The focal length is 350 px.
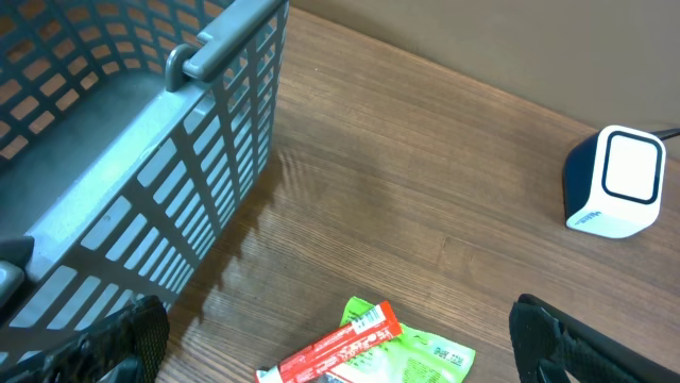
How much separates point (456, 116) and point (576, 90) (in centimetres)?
18.3

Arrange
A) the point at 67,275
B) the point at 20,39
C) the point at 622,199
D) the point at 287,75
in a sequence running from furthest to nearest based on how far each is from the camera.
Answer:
the point at 287,75, the point at 622,199, the point at 20,39, the point at 67,275

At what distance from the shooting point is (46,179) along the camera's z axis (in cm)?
37.7

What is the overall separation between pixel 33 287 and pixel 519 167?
52.8 centimetres

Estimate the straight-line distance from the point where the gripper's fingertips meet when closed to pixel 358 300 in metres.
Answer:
0.298

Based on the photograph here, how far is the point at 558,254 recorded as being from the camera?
0.443 meters

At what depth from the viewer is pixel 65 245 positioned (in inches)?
5.09

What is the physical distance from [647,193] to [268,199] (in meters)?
0.465

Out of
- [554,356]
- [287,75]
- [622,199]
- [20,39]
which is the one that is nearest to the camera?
[554,356]

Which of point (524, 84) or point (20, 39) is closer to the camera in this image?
point (20, 39)

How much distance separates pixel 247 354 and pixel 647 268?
517 mm

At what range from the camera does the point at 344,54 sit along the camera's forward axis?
543mm

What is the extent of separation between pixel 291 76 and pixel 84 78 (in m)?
0.270

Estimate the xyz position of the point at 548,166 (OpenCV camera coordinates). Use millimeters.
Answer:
(305, -38, 503)

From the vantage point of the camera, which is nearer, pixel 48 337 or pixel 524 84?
pixel 48 337

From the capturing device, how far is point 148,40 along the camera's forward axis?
403 mm

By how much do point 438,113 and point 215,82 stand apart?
410 mm

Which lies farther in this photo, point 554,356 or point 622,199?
point 622,199

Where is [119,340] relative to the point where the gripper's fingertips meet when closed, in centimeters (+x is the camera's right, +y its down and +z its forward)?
(-4.8, -0.1, -2.0)

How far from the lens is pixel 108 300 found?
0.199m

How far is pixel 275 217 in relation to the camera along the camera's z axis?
414mm

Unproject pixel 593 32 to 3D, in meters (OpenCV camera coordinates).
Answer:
(0.324, -0.205, 0.438)

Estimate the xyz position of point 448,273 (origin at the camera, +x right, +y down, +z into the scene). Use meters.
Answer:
(0.129, 0.098, 0.413)

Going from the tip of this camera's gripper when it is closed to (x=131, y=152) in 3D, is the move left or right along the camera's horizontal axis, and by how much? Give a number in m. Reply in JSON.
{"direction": "left", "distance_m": 0.089}

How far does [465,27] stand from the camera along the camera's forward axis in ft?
1.636

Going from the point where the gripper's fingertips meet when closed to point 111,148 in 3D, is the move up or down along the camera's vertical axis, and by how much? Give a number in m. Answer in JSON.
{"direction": "up", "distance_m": 0.052}

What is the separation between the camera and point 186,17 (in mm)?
349
